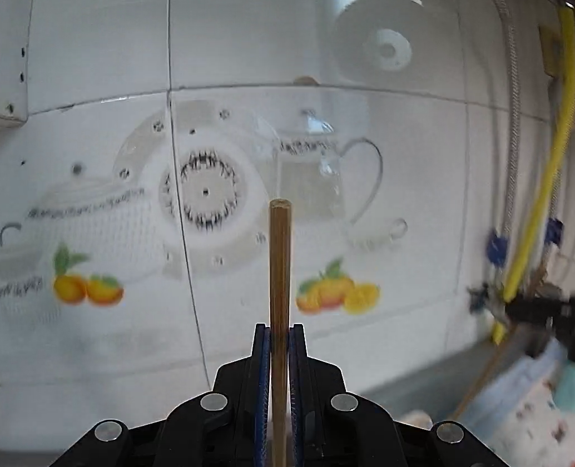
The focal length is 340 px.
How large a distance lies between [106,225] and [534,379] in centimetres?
71.9

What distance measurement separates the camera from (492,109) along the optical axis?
14.62 inches

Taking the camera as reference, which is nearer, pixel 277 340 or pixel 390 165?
pixel 277 340

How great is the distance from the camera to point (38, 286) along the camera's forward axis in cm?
24.1

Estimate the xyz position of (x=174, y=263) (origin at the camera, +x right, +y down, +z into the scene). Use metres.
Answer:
(-0.097, 0.025, 0.283)

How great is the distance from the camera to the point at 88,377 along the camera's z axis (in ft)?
0.906

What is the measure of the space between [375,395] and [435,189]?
267mm

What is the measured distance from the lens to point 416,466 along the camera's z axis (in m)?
0.062

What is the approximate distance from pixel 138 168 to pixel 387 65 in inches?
10.00

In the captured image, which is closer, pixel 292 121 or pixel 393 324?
pixel 292 121

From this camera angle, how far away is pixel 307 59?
0.278m

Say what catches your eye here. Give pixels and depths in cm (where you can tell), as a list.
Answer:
- pale wooden chopstick [278,289]
- yellow hose [550,178]: 35.1 cm
- white tiled wall [110,28]: 21.4 cm

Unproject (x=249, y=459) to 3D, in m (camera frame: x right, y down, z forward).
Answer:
(-0.008, 0.050, 0.063)

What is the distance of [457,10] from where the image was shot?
1.052 feet

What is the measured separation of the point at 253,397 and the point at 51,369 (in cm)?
30.1

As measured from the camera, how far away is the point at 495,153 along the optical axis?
0.389 m

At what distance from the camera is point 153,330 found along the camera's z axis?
0.290 m

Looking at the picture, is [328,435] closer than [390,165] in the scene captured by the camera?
Yes
